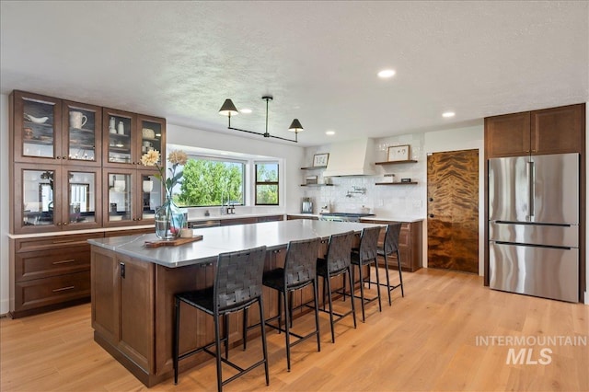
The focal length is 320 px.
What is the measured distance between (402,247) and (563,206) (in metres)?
2.22

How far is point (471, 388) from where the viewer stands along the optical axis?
2.14 metres

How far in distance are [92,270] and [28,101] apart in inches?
83.9

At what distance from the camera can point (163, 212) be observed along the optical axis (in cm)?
259

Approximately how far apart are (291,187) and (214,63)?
4.56 metres

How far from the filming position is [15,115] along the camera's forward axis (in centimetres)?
341

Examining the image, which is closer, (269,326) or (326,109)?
(269,326)

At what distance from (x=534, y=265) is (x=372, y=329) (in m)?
2.49

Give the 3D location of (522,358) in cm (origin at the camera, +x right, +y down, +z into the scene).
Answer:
(178, 127, 254)

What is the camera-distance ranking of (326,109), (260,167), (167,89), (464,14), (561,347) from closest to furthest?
(464,14), (561,347), (167,89), (326,109), (260,167)

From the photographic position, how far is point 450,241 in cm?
540

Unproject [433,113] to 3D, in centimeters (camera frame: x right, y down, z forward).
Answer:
(184, -110, 432)

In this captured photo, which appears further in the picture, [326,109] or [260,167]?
[260,167]

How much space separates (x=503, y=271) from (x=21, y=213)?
5.78m

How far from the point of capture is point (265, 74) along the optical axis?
292cm

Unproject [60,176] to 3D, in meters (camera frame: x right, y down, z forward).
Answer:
(-2.67, -0.23, 3.70)

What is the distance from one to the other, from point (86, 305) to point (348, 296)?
310cm

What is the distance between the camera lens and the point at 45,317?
3.41 m

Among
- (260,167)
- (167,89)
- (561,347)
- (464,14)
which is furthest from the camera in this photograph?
(260,167)

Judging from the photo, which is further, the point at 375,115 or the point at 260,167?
the point at 260,167

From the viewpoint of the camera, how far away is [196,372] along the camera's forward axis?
7.69ft

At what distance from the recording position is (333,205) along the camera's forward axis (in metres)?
6.95

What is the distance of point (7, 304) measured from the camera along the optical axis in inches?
138
